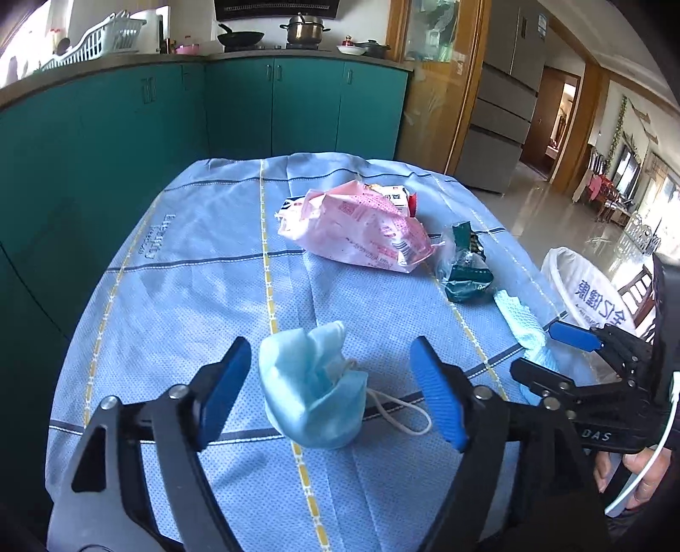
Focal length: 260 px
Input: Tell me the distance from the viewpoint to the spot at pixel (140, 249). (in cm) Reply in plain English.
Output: From where the picture was taken, the spot at pixel (140, 249) is about 23.5 cm away.
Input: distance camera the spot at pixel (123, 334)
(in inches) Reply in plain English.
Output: The distance between the lens and the spot at pixel (123, 334) is 6.4 in.
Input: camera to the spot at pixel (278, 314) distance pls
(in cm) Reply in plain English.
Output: Along the camera's viewing axis, the spot at pixel (278, 314) is 19.9 cm out.
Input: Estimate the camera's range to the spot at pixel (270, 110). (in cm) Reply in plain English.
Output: Looking through the camera, the spot at pixel (270, 110) is about 137.2 cm away.
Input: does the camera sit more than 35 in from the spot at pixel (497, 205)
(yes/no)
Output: yes
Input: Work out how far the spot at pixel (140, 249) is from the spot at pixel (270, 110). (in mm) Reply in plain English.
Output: The segment joining the spot at pixel (140, 249) and the spot at pixel (270, 110) has a length of 1514 mm.
